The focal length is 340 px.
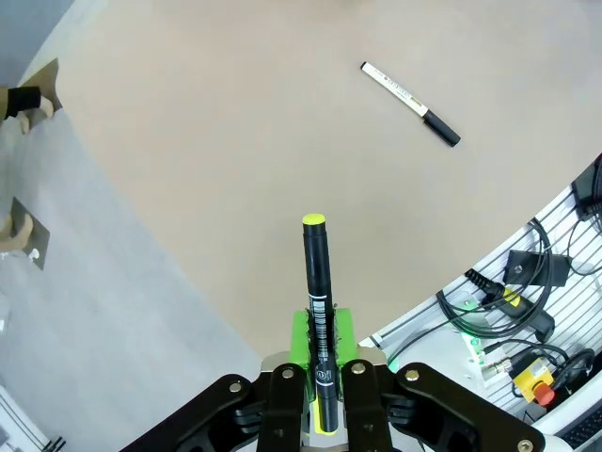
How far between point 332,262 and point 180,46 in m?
0.331

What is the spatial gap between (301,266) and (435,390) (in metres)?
0.332

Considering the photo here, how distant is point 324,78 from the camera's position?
1.173ft

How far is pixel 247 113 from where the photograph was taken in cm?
37.8

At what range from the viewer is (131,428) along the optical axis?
181.2cm

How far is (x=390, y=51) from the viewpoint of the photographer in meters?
0.339

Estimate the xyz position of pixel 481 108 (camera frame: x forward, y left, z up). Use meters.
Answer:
(0.342, -0.213, 0.140)

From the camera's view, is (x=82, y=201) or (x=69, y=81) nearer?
(x=69, y=81)

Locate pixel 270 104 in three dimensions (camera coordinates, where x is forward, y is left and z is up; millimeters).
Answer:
(373, 33, 143)

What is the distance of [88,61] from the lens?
1.251ft

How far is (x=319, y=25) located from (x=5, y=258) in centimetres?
237.2

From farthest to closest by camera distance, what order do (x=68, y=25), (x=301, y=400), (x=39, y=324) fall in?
(x=39, y=324) → (x=68, y=25) → (x=301, y=400)

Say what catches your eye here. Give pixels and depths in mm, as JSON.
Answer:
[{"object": "yellow-tipped black pen", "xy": [316, 273], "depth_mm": 129}]

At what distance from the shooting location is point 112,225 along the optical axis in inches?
56.16

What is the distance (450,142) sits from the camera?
35.2cm

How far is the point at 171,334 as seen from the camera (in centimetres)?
153.3

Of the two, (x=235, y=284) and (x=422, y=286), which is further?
(x=235, y=284)
